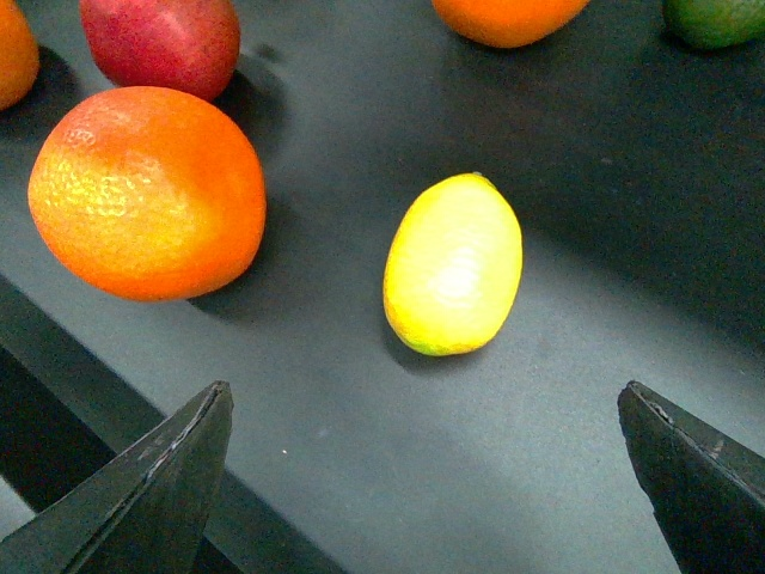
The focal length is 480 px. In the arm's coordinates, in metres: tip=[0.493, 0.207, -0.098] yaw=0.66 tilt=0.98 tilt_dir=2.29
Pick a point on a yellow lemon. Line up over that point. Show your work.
Yellow lemon: at (453, 267)
Going straight down, the gripper lands at: (420, 463)
Error right in the picture ≈ 0.014 m
Error up in the picture ≈ 0.065 m
Picture right, in the arm's axes = (cos(yaw), sin(yaw)) = (cos(0.66), sin(0.66)) = (0.790, 0.613)
Picture up, in the arm's axes = (-sin(yaw), cos(yaw)) = (-0.613, 0.790)
Move = error right × picture right + error up × picture up = 0.014 × (0.790, 0.613) + 0.065 × (-0.613, 0.790) = (-0.029, 0.060) m
New position = tip + move = (0.493, 0.207) + (-0.029, 0.060) = (0.464, 0.267) m
Distance to move = √((-0.029)² + 0.060²) = 0.067 m
Lined up before the move (within 0.02 m)? 0.067 ≥ 0.02, so no
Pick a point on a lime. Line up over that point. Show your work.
Lime: at (717, 18)
Going straight down, the gripper lands at: (420, 463)
Error right in the picture ≈ 0.149 m
Error up in the picture ≈ 0.202 m
Picture right, in the arm's axes = (cos(yaw), sin(yaw)) = (cos(0.66), sin(0.66)) = (0.790, 0.613)
Picture up, in the arm's axes = (-sin(yaw), cos(yaw)) = (-0.613, 0.790)
Move = error right × picture right + error up × picture up = 0.149 × (0.790, 0.613) + 0.202 × (-0.613, 0.790) = (-0.006, 0.251) m
New position = tip + move = (0.493, 0.207) + (-0.006, 0.251) = (0.487, 0.458) m
Distance to move = √((-0.006)² + 0.251²) = 0.251 m
Lined up before the move (within 0.02 m)? 0.251 ≥ 0.02, so no
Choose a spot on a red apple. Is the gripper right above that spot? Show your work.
Red apple: at (161, 41)
Going straight down, the gripper lands at: (420, 463)
Error right in the picture ≈ -0.124 m
Error up in the picture ≈ 0.188 m
Picture right, in the arm's axes = (cos(yaw), sin(yaw)) = (cos(0.66), sin(0.66)) = (0.790, 0.613)
Picture up, in the arm's axes = (-sin(yaw), cos(yaw)) = (-0.613, 0.790)
Move = error right × picture right + error up × picture up = -0.124 × (0.790, 0.613) + 0.188 × (-0.613, 0.790) = (-0.213, 0.073) m
New position = tip + move = (0.493, 0.207) + (-0.213, 0.073) = (0.280, 0.280) m
Distance to move = √((-0.213)² + 0.073²) = 0.225 m
Lined up (within 0.02 m)? 0.225 ≥ 0.02, so no
